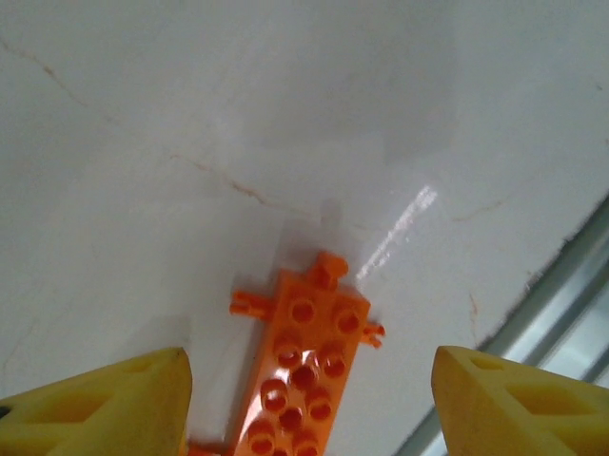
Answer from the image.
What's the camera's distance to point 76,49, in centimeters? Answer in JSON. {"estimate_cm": 12.3}
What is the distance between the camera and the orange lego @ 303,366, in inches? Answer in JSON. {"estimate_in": 5.0}
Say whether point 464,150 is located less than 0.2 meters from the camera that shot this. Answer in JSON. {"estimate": true}
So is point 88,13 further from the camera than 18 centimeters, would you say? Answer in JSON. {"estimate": false}
